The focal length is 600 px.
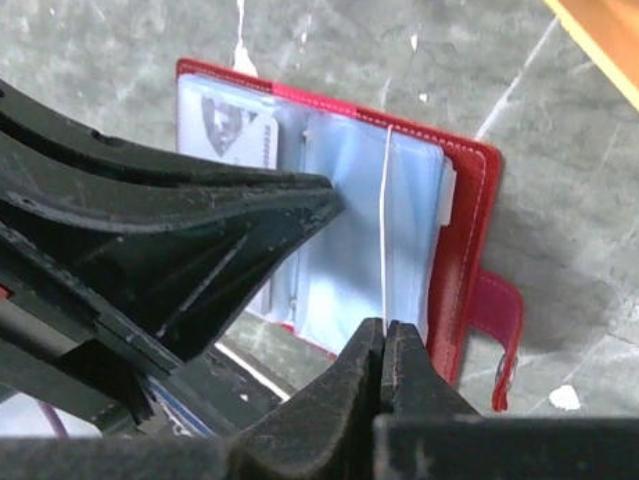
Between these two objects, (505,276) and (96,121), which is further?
(96,121)

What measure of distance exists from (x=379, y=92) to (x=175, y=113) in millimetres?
122

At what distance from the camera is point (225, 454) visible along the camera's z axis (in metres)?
0.035

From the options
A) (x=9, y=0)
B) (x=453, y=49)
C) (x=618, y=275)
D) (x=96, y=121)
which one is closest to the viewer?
(x=618, y=275)

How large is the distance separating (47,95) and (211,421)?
0.210m

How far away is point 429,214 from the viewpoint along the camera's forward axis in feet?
0.623

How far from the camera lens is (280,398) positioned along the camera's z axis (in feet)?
0.953

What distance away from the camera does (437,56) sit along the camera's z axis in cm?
19.0

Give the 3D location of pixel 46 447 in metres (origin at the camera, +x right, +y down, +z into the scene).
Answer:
(-0.015, 0.012, 0.036)

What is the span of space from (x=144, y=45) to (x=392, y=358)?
237mm

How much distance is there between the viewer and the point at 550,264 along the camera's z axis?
0.582 feet

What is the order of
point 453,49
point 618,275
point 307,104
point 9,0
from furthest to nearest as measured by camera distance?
1. point 9,0
2. point 307,104
3. point 453,49
4. point 618,275

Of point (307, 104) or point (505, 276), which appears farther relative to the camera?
point (307, 104)

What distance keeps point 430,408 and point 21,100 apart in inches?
5.46

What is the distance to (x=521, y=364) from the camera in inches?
7.60

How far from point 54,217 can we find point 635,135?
0.476 ft

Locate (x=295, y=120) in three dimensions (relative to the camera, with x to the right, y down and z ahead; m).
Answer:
(-0.008, -0.045, 0.230)

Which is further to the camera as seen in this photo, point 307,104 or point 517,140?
point 307,104

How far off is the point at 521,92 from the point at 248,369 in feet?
0.644

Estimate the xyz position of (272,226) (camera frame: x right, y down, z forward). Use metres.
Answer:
(-0.015, -0.004, 0.210)

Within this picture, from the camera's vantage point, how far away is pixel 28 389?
0.162 m

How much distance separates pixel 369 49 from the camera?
207mm

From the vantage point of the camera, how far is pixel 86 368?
0.595 feet
